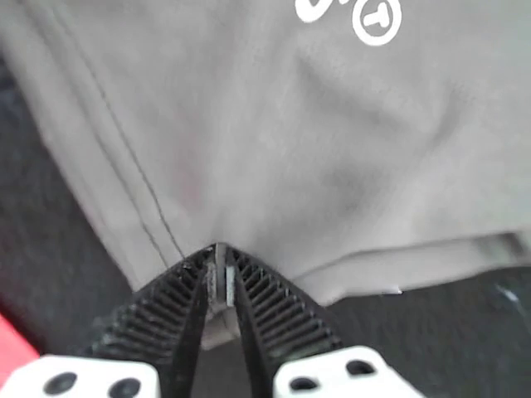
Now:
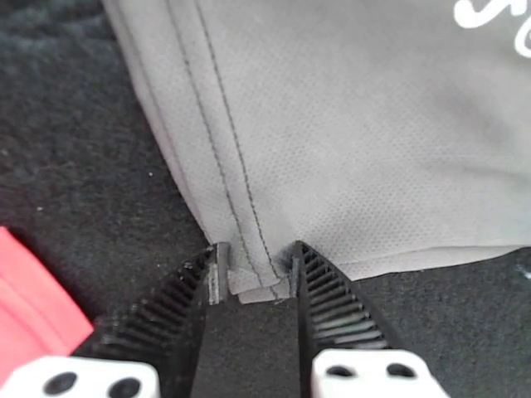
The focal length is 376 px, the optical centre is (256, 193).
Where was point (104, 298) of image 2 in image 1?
hidden
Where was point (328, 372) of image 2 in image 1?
on the gripper
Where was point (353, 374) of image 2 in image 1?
on the gripper
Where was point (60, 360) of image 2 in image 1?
on the gripper
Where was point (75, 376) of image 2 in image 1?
on the gripper
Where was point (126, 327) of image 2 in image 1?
on the gripper
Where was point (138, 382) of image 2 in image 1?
on the gripper
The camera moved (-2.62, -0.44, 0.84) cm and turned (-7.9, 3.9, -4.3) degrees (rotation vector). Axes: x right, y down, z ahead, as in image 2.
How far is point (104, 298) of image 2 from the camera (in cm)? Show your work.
Same point in image 1: hidden, so can't triangulate
Depth ~ 16.3 cm
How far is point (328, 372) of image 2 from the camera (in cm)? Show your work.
Same point in image 1: it moves with the camera, so can't triangulate
Depth ~ 7.5 cm
